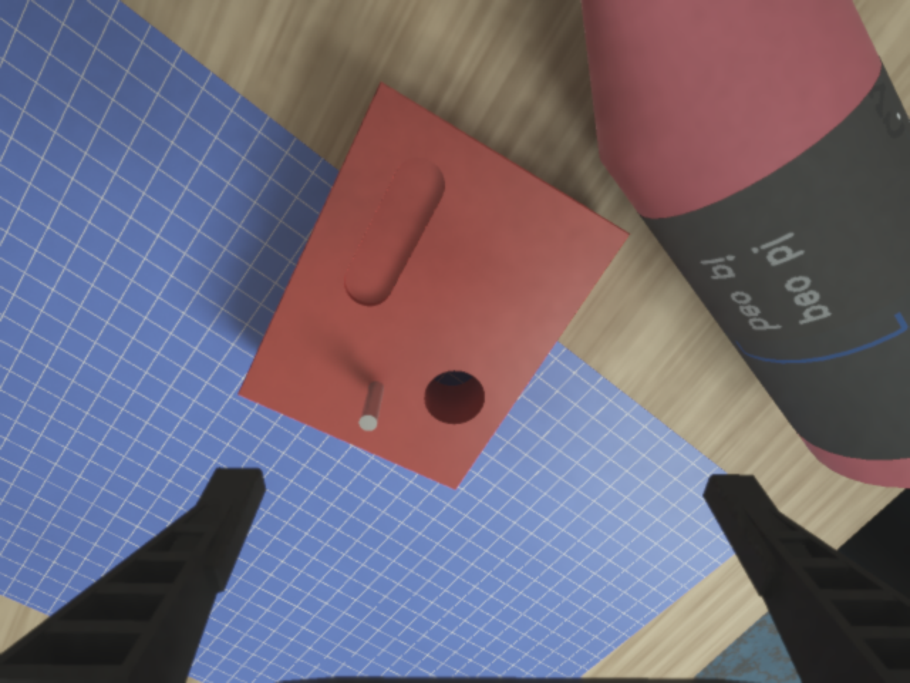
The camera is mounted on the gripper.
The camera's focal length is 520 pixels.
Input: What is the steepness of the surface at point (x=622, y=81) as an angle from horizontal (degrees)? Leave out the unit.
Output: 63
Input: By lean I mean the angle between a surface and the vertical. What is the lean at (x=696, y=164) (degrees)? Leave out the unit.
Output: 49
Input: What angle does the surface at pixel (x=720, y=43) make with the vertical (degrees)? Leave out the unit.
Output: 62
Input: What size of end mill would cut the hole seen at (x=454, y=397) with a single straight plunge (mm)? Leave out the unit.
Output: 22
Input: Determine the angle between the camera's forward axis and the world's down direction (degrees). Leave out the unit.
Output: 22
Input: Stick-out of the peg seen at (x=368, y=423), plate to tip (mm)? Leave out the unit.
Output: 23
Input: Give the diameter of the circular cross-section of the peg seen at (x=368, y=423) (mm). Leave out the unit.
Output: 6
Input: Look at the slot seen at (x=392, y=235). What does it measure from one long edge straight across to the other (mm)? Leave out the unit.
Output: 16
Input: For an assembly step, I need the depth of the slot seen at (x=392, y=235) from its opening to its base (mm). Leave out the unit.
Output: 3
